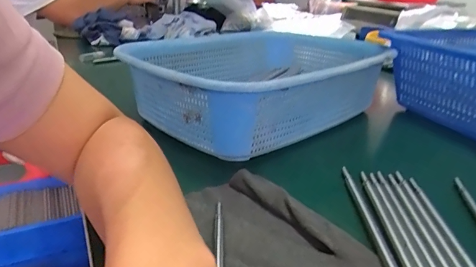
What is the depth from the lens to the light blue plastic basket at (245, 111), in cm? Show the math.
Edges: (132, 78), (397, 55)
Real size across the view ≈ 34.8 cm
Size in the image = sqrt((397 - 132)^2 + (78 - 55)^2) = 266 px
Focal length ≈ 390 px
Distance = focal length * real size / size in the image = 390 * 34.8 / 266 = 51.0 cm
